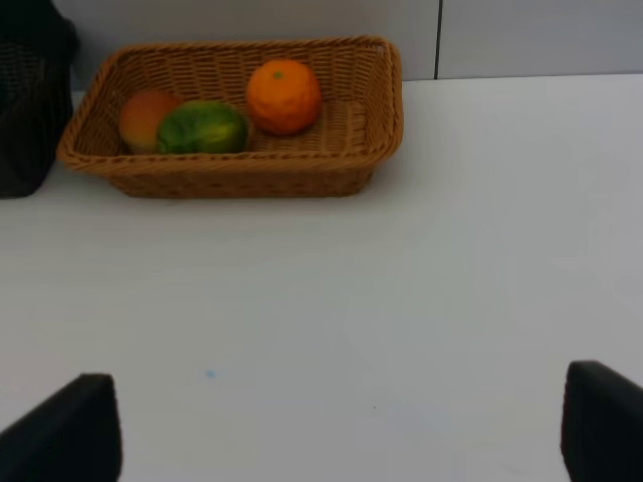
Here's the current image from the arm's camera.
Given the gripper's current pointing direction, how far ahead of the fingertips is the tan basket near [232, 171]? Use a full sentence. The remaining forward travel before the fingers are even with the tan basket near [232, 171] is 15.1 inches.
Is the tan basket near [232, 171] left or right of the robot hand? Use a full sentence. To reach the tan basket near [232, 171], the hand has to go left.
